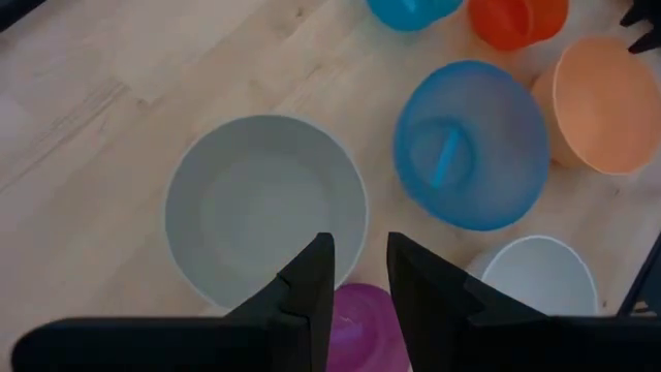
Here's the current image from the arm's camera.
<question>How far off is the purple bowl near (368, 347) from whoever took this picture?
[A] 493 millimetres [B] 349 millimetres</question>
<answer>[B]</answer>
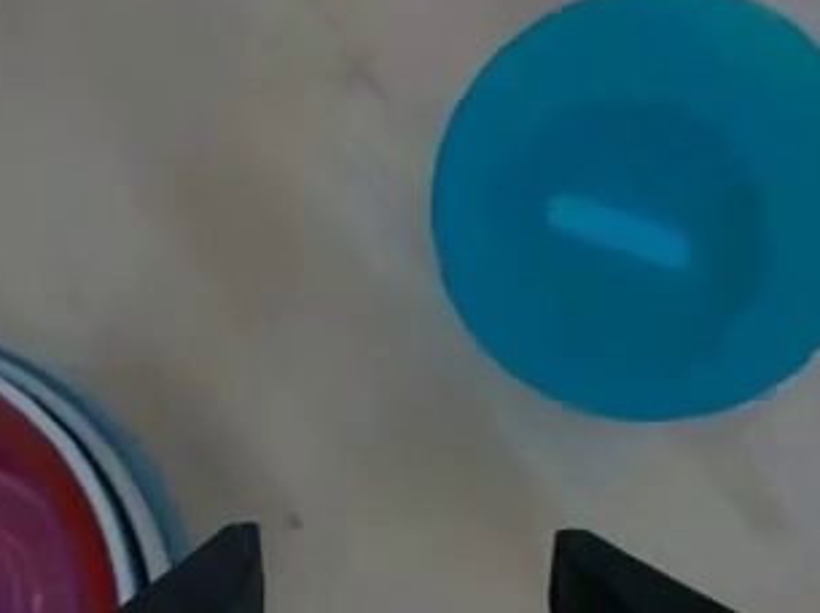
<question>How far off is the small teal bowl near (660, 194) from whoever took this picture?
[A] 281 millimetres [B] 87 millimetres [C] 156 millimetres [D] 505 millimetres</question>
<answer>[A]</answer>
